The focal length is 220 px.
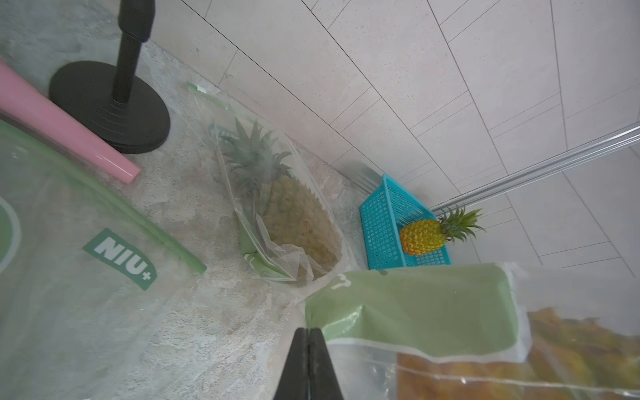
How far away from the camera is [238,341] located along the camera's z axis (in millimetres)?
277

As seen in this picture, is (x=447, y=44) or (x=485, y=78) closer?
(x=447, y=44)

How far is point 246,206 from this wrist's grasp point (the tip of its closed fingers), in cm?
21.3

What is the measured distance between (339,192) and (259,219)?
13.25 inches

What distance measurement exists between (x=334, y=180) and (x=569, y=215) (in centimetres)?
63.1

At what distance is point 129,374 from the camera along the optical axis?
0.665 feet

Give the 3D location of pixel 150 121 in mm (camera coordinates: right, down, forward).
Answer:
(-206, -106, 287)

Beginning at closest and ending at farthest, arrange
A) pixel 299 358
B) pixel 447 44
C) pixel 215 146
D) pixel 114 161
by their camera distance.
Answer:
pixel 299 358, pixel 114 161, pixel 215 146, pixel 447 44

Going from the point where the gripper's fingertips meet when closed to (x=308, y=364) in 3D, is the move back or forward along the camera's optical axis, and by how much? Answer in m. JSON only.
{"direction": "back", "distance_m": 0.023}

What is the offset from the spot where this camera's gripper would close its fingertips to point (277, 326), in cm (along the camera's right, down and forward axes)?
(-4.8, 10.7, 22.4)

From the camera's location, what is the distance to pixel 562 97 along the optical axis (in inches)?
18.27

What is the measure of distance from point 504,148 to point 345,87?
0.47m

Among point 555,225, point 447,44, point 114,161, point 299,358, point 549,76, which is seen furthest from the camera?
point 555,225

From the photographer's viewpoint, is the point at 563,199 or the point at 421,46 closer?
the point at 421,46

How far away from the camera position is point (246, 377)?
269mm

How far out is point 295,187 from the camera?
319 millimetres

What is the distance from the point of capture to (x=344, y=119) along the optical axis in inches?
20.07

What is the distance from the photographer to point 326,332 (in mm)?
132

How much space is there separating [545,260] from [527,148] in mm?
285

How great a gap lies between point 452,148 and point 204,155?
1.947ft

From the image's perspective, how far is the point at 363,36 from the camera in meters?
0.39

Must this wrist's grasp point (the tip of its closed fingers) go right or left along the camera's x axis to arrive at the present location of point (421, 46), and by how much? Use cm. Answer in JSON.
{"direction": "right", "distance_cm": 19.7}

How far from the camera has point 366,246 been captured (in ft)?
1.82

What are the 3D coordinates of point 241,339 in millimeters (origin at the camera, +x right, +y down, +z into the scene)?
(-87, 153, 281)

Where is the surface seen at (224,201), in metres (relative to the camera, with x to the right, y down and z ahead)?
(-0.129, -0.011, 0.333)

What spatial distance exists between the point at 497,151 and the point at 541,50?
24.6 centimetres

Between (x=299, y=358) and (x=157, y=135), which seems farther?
(x=157, y=135)
